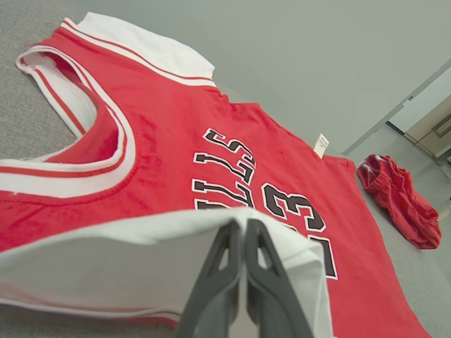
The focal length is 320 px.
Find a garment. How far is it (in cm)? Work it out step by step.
Location: (385, 179)
Opposite edges: (368, 157), (439, 243)
Size in pixels = sqrt((439 - 368)**2 + (243 - 157)**2) = 112 px
Real size ~ 18.0 cm
Distance from the camera = focal length * real size / size in pixels = 320 * 18.0 / 112 = 51.4 cm
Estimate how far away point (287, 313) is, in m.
0.07
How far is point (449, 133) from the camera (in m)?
3.71
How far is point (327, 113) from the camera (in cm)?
90.2
